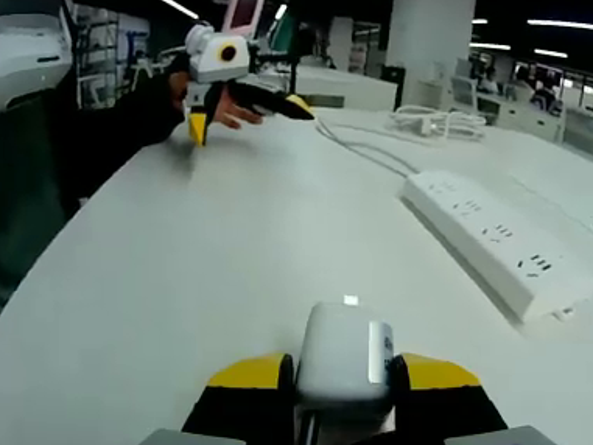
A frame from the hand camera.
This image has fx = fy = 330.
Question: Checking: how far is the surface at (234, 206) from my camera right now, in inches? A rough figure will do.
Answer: Roughly 11 in from the viewpoint.

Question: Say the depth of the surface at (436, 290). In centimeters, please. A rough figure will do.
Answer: Its depth is about 21 cm.

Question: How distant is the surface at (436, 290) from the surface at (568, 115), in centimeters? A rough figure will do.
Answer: My estimate is 244 cm.

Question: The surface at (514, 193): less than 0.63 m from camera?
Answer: yes

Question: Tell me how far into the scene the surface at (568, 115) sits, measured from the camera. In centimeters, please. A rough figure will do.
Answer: About 164 cm.

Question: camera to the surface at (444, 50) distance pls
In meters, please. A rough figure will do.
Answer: It's roughly 4.18 m from the lens.

